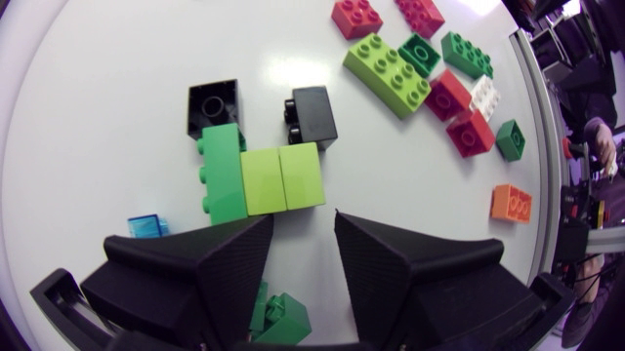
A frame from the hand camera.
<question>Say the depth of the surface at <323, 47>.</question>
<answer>Measured from the camera, the surface at <323, 47> is 15.8 centimeters away.</answer>
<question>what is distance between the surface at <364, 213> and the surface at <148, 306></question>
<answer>Straight-line distance, the surface at <364, 213> to the surface at <148, 306>: 13.2 centimeters.</answer>
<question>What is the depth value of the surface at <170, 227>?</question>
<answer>From where the picture was taken, the surface at <170, 227> is about 12.4 centimeters away.</answer>
